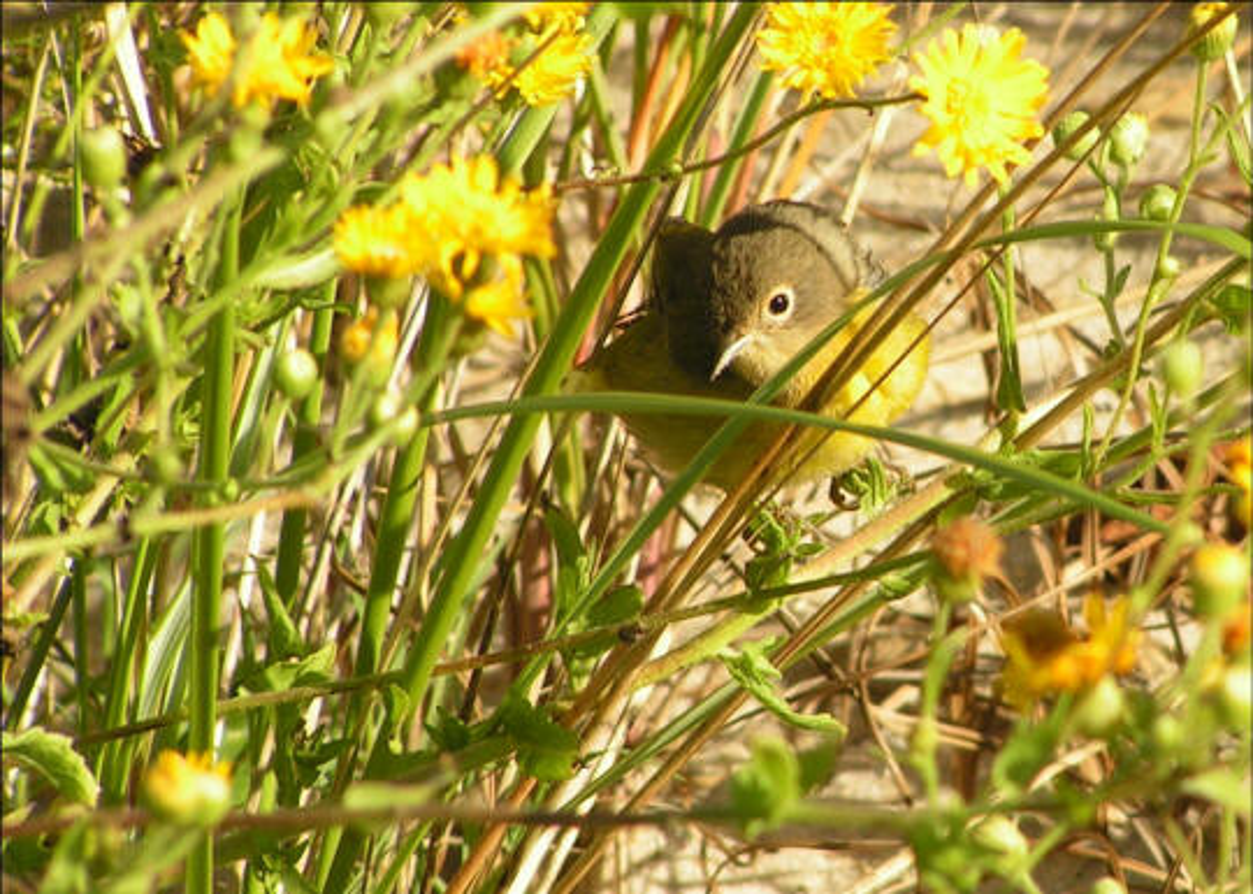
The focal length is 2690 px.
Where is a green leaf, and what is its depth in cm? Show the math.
Pixel: (766, 690)
Opposite edges: (725, 651), (841, 737)
Span in pixels = √((841 − 725)² + (737 − 651)²) = 144 px
Actual span ≈ 2.1 cm
Distance from the camera = focal length × actual span / span in pixels = 2690 × 2.1 / 144 = 39.2 cm
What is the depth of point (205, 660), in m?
0.367
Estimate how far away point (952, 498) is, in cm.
41.1
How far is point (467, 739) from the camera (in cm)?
39.9
